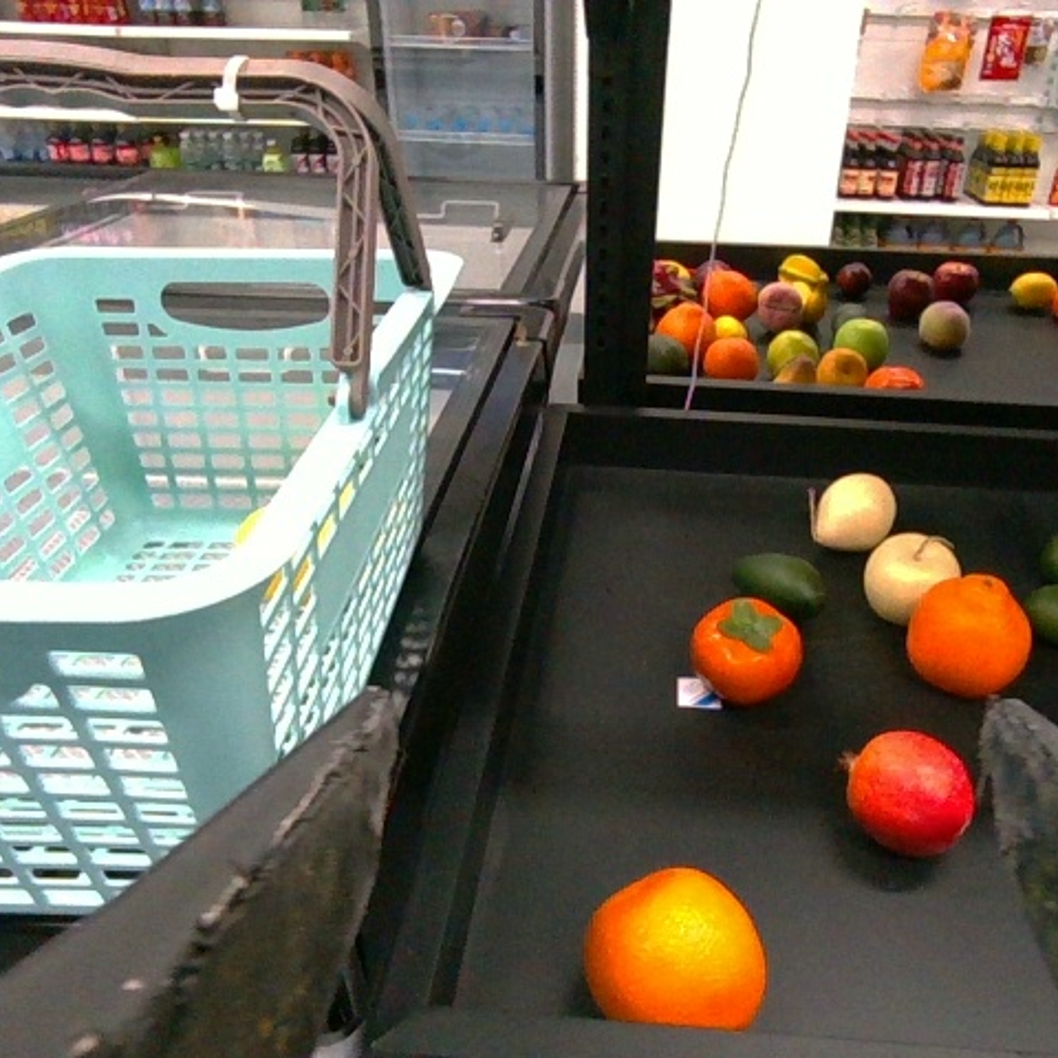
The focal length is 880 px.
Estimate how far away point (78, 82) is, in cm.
31.7
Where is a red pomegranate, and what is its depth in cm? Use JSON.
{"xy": [911, 794], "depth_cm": 54.8}
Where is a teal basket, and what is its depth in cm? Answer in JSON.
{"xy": [122, 554], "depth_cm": 57.0}
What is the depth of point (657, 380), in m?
1.112
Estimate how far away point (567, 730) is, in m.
0.669
